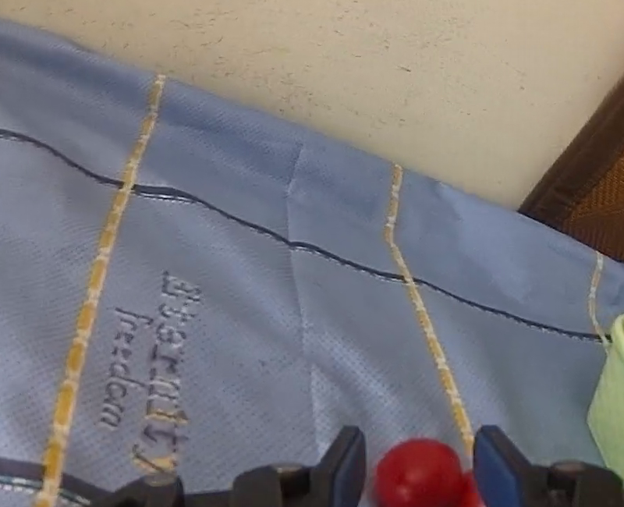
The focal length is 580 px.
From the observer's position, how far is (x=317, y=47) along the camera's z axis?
0.334 meters

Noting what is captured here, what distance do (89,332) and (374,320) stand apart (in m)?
0.131

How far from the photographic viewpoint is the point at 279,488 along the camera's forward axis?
3.69 inches

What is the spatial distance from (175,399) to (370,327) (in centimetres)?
10.6

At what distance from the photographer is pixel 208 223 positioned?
26.8 centimetres

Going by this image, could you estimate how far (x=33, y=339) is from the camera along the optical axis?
0.568 ft

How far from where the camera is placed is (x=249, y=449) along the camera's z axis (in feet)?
0.582

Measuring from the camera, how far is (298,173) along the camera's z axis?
0.336 m

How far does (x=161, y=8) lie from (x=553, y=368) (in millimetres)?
306

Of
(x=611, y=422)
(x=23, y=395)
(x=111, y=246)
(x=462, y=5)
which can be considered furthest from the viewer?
(x=462, y=5)

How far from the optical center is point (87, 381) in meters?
0.171

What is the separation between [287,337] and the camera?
0.745 ft

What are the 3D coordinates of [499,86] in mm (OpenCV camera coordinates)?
(117, -109, 350)

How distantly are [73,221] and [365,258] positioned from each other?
0.504 feet

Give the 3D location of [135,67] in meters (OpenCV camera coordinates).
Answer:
(-0.105, -0.107, 0.315)

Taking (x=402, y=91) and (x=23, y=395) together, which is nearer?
(x=23, y=395)

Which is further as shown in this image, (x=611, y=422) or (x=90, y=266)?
(x=611, y=422)

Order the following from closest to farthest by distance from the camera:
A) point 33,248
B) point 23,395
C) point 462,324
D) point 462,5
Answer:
1. point 23,395
2. point 33,248
3. point 462,324
4. point 462,5

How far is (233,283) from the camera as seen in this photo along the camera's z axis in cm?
24.1

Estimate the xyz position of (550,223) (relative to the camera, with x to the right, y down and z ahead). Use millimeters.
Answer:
(172, -24, 397)

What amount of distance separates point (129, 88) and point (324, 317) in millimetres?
175

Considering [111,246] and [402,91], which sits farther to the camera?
[402,91]

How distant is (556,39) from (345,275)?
0.672 feet
